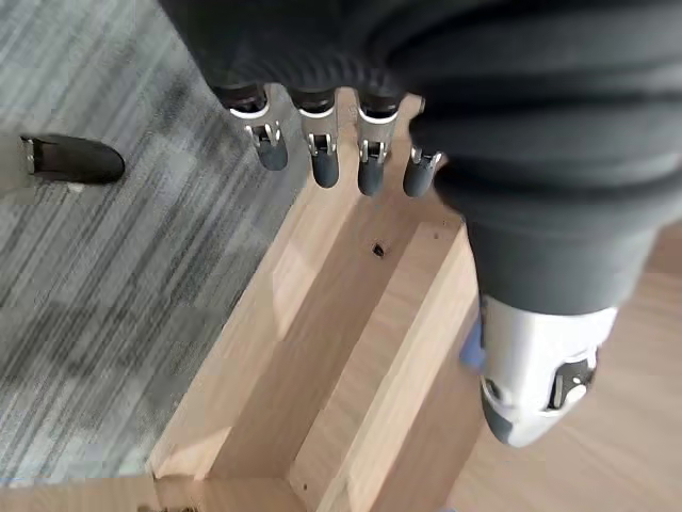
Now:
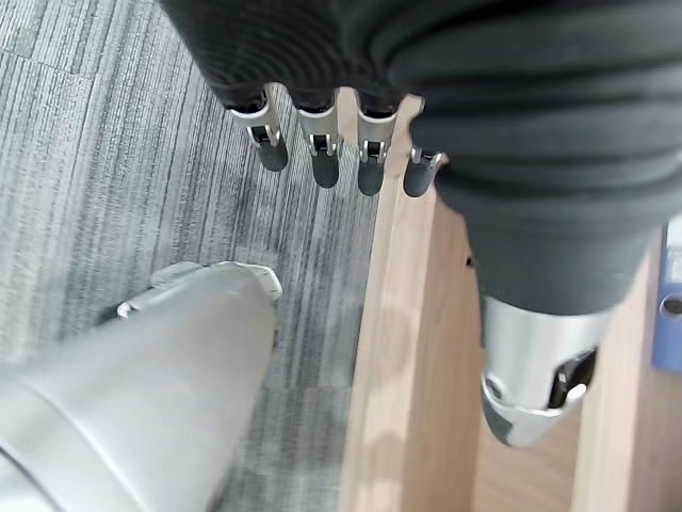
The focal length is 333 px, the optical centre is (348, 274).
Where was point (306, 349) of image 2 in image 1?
[194, 265]
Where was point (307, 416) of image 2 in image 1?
[172, 327]
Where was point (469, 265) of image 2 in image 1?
[378, 250]
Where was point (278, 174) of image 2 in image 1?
hidden
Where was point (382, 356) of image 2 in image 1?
[265, 298]
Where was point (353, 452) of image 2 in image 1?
[205, 375]
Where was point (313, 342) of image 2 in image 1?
[204, 262]
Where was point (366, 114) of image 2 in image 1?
on the gripper
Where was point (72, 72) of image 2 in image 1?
out of view
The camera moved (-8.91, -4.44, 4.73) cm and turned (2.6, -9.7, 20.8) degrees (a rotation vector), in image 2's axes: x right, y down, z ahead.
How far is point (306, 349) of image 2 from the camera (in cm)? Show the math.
Match in image 1: (194, 265)
Lens distortion: small
Without the rotation = (194, 265) rotated by (-2.6, 9.7, -20.8) degrees = (266, 322)
Disparity in x = 266 − 306 = -40 px
Pixels from centre = 266 − 348 = -82 px
Depth = (focal length × move right − pixels from centre × move ahead) ÷ disparity = (333 × (-8.91) − (-82) × 4.73) ÷ (-40) = (-2967.03 − (-387.86)) ÷ (-40) = -2579.17 ÷ (-40) = 64.5 cm
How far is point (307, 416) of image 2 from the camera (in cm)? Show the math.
Match in image 1: (172, 327)
Lens distortion: small
Without the rotation = (172, 327) rotated by (-2.6, 9.7, -20.8) degrees = (267, 385)
Disparity in x = 267 − 307 = -40 px
Pixels from centre = 267 − 348 = -81 px
Depth = (focal length × move right − pixels from centre × move ahead) ÷ disparity = (333 × (-8.91) − (-81) × 4.73) ÷ (-40) = (-2967.03 − (-383.13)) ÷ (-40) = -2583.9 ÷ (-40) = 64.6 cm
